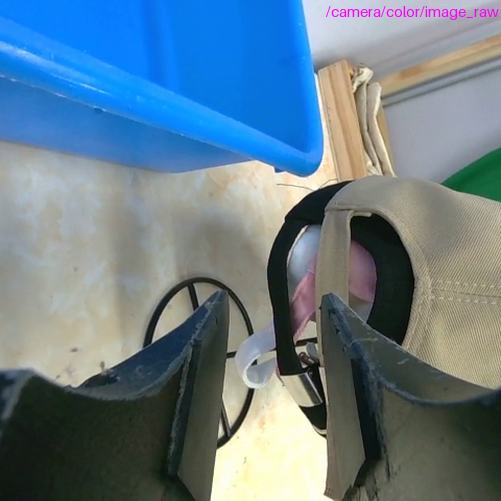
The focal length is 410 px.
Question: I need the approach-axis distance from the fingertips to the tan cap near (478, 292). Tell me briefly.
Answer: 1.1 inches ahead.

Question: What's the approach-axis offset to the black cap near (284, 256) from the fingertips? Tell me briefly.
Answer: Around 2.6 inches forward.

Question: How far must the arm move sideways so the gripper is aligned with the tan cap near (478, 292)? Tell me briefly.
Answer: Estimate: 3.7 inches to the right.

